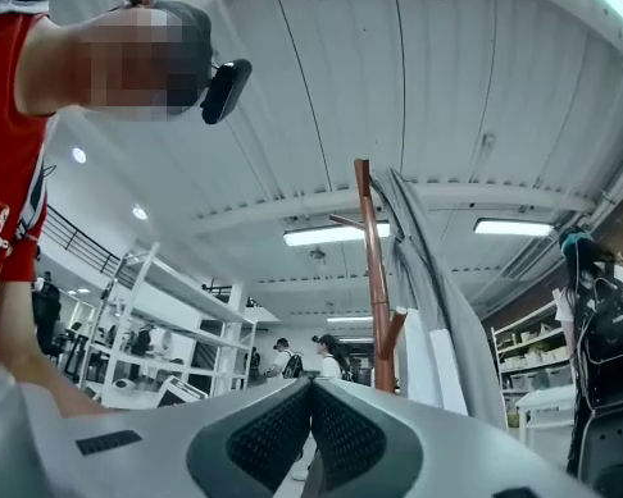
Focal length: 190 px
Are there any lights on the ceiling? Yes, several are lit.
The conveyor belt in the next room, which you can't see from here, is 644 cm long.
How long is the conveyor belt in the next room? 644 cm.
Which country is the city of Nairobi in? Nairobi is in Kenya.
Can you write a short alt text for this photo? A wide-angle view from a gripper in a busy indoor workspace with white shelving, a wooden stand and several people.
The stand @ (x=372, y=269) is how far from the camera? 0.34 m
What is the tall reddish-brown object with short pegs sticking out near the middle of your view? It looks like a wooden coat stand.
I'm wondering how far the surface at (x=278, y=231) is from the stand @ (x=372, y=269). 2.28 m
